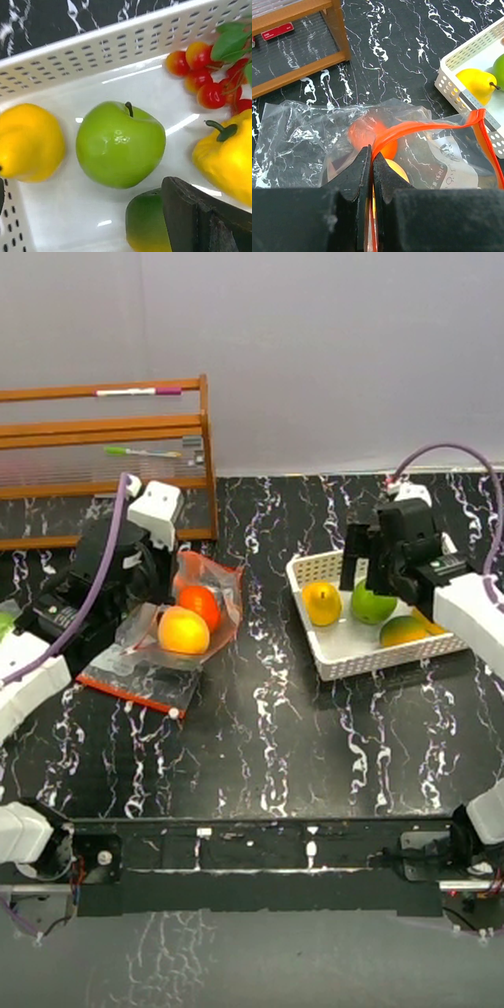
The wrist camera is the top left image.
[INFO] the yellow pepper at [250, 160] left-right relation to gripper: right
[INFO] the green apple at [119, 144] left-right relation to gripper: right
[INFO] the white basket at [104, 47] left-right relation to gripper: right
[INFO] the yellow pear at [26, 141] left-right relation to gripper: left
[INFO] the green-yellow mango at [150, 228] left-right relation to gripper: right
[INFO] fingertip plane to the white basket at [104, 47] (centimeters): 13
